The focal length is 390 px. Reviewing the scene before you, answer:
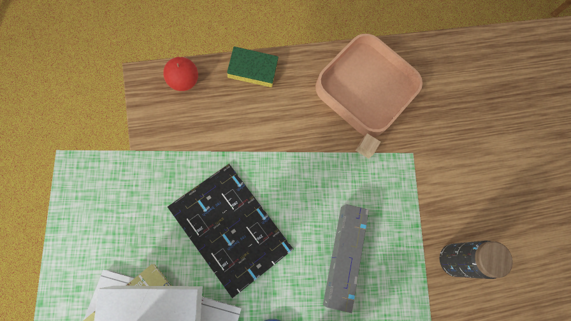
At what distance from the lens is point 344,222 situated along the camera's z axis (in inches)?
27.23

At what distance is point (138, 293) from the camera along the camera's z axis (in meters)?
0.566

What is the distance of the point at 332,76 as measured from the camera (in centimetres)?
80.5

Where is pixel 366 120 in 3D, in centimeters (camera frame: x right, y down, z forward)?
(16.2, -8.0, 78.8)

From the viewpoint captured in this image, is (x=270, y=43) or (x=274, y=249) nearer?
(x=274, y=249)

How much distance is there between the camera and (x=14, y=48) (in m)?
1.551

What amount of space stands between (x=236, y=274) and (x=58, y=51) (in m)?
1.365

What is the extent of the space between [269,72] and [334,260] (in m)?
0.378

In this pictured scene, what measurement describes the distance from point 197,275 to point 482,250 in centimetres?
47.0

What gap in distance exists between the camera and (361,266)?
2.345 feet

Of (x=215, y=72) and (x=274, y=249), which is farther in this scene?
(x=215, y=72)

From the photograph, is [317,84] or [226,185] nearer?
[226,185]

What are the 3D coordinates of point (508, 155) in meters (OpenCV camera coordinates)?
(0.458, -0.010, 0.805)

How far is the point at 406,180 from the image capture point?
0.766 metres

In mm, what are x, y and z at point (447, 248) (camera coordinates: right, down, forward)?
(297, 161, 715)

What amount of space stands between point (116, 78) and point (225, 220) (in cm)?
112.2

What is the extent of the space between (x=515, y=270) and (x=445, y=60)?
44.7 cm

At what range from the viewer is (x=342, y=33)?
172.6cm

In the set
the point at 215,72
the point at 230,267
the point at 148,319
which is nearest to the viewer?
the point at 148,319

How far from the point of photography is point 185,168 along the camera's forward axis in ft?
2.384

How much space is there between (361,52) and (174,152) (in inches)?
17.16

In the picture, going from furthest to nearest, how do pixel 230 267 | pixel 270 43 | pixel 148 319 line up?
pixel 270 43 > pixel 230 267 > pixel 148 319

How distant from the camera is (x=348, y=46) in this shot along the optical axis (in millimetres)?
795
